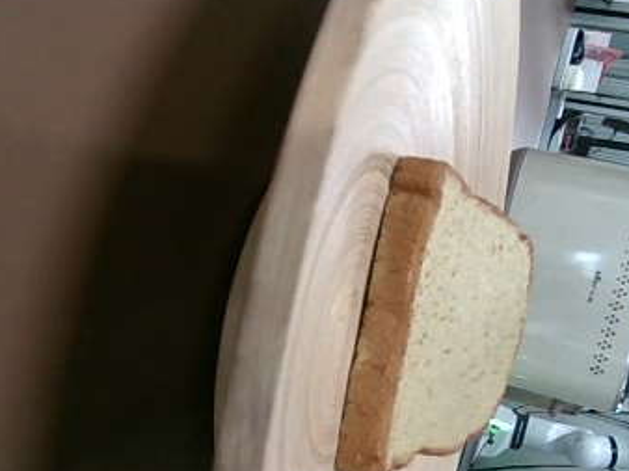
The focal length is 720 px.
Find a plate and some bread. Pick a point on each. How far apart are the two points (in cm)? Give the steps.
Plate: pixel (445, 77), depth ≈ 21.3 cm
Bread: pixel (436, 321), depth ≈ 21.2 cm
Offset across the image ≈ 7.2 cm
Depth offset = 21.3 − 21.2 = 0.1 cm
Total distance = √(offset across the image² + depth offset²) = √(7.2² + 0.1²) = 7.2 cm
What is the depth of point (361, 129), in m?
0.168
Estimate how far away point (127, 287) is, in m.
0.138
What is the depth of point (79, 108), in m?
0.112
